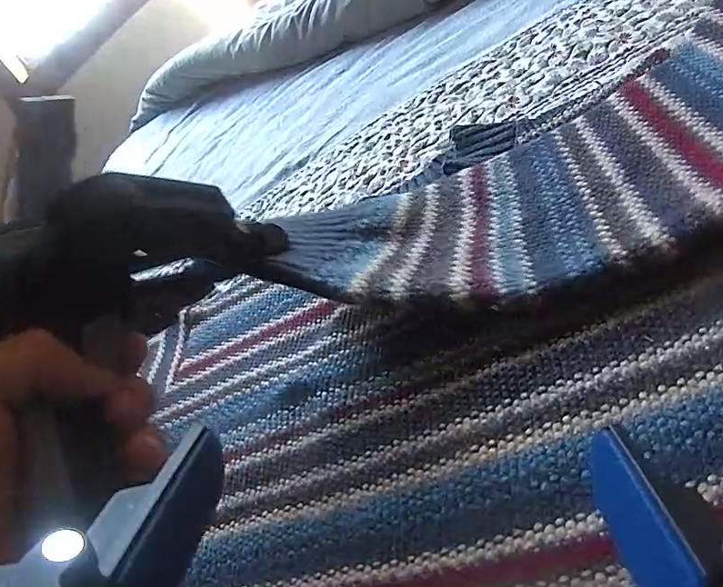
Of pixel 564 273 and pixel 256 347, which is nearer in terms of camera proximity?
pixel 564 273

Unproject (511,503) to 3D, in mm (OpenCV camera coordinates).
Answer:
(51, 73, 178)

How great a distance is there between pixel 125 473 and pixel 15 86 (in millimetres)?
2356

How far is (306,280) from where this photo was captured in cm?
29.6

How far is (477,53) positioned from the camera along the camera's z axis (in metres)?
0.532

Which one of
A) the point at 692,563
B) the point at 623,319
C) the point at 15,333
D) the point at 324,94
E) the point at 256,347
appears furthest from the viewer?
the point at 324,94

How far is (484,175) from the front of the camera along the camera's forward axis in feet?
1.055

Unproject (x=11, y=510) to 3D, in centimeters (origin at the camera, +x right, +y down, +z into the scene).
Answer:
(-11.8, 7.1, 14.9)

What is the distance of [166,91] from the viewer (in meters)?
1.311

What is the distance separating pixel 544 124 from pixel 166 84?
1.209 metres

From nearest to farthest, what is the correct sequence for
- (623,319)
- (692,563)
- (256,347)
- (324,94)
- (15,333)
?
1. (692,563)
2. (15,333)
3. (623,319)
4. (256,347)
5. (324,94)

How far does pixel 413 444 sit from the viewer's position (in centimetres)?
22.6

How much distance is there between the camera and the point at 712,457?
0.462ft

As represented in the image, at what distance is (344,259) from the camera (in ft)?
0.999

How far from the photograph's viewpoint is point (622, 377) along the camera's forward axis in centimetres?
18.3

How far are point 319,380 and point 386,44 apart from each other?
607mm

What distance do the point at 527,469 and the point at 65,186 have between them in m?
0.211

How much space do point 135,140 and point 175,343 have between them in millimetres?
1117

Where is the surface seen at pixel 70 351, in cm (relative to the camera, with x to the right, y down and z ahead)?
(-10.6, 2.1, 18.2)

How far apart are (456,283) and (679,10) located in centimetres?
29.4

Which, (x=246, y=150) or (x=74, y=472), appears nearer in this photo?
(x=74, y=472)

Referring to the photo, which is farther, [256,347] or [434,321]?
[256,347]

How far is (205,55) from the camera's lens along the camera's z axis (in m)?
1.128
